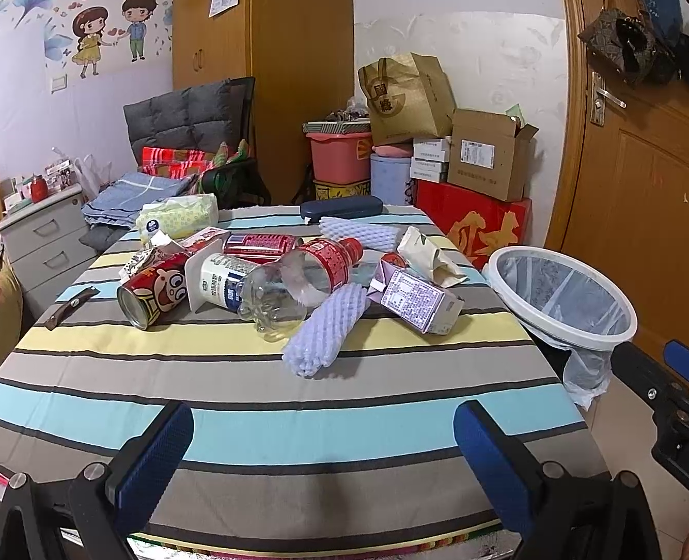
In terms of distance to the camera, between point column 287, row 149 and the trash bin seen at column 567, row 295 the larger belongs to point column 287, row 149.
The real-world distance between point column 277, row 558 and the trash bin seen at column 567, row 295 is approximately 535 millimetres.
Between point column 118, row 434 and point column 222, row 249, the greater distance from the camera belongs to point column 222, row 249.
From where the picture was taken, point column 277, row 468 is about 156 millimetres away.
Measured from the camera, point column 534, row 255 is 451 millimetres away.
